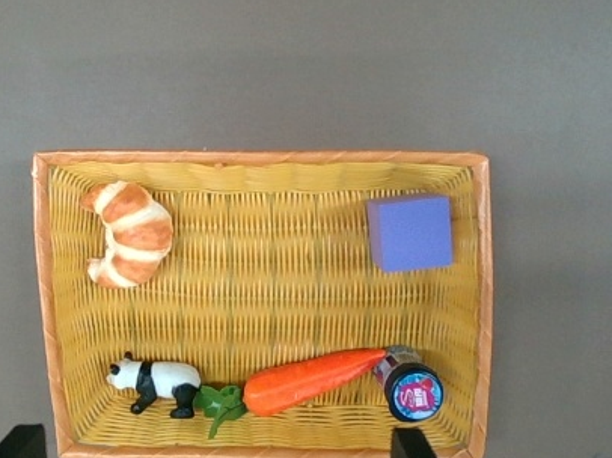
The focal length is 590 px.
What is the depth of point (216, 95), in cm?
55.6
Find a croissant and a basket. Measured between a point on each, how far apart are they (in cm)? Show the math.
Croissant: pixel (137, 223), depth: about 52.2 cm
Basket: pixel (269, 279), depth: about 57.4 cm
Difference across the image: about 13.0 cm
Depth difference = 57.4 - 52.2 = 5.2 cm
Straight-line distance = sqrt(difference across the image^2 + depth difference^2) = sqrt(13.0^2 + 5.2^2) = 14.0 cm
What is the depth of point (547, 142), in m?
0.557
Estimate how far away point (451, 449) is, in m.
0.541
